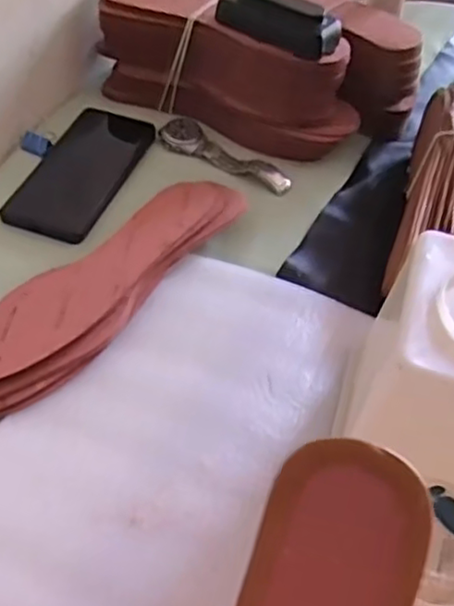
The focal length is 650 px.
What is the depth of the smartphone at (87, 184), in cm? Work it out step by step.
Opposite edges: (118, 114), (34, 233)
Actual size across the view ≈ 13.0 cm
Apparent size = √((118 - 34)² + (233 - 114)²) = 146 px
Depth = focal length · actual size / apparent size = 650 · 13.0 / 146 = 57.9 cm
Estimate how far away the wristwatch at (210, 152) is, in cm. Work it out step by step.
Opposite edges: (160, 127), (291, 182)
Actual size across the view ≈ 13.0 cm
Apparent size = √((291 - 160)² + (182 - 127)²) = 142 px
Depth = focal length · actual size / apparent size = 650 · 13.0 / 142 = 59.5 cm
